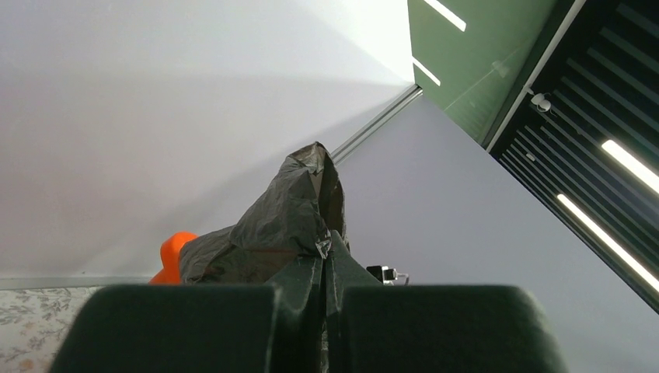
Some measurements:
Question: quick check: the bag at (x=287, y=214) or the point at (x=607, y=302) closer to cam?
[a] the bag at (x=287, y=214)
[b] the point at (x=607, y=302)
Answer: a

